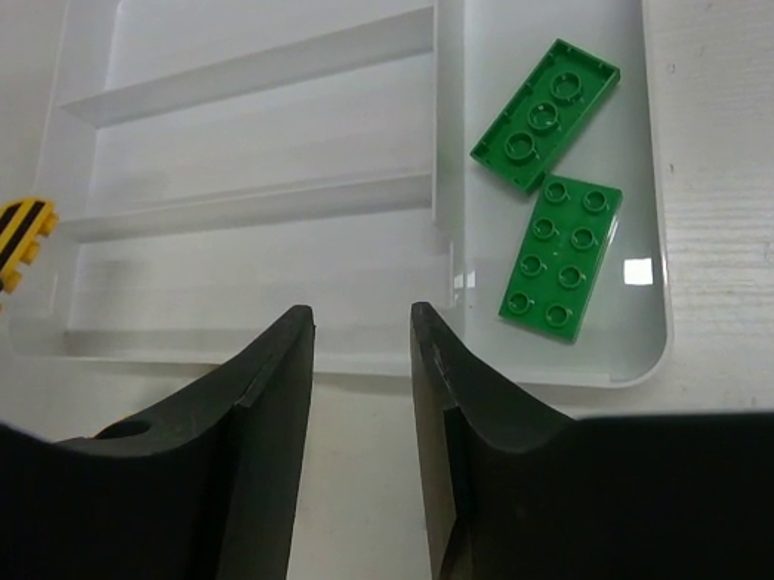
Moving a pointer leftward across the image, is the green brick at [558, 99] reached after the small yellow lego at [5, 244]?
A. yes B. no

B.

In an image editor, if I drag the small yellow lego at [5, 244] horizontally until it overlaps the gripper, which direction, left or right, do I drag?
A. right B. left

A.

Which vertical line of a 3x3 composition grid lies closer to the green brick at [558, 99]: left or right?
A. right B. left

A.

